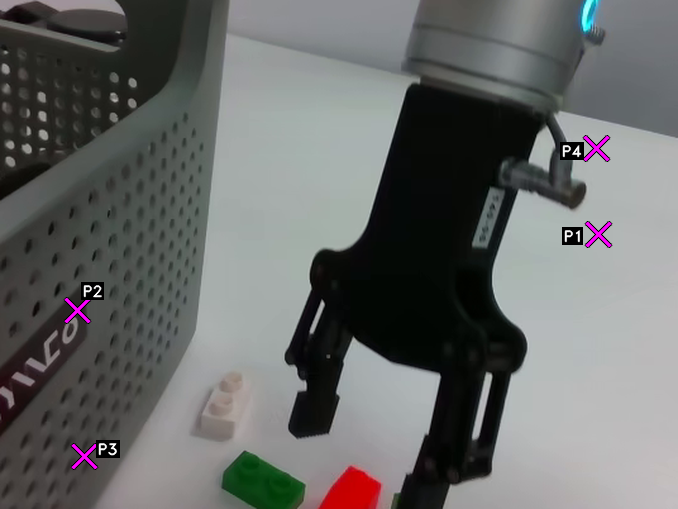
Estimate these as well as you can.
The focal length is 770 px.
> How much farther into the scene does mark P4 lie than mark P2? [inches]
Approx. 18.2 in
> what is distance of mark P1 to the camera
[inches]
Approx. 21.9 in
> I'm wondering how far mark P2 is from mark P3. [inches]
Approx. 2.4 in
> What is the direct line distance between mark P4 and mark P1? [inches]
Approx. 6.6 in
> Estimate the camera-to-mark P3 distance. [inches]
Approx. 10.5 in
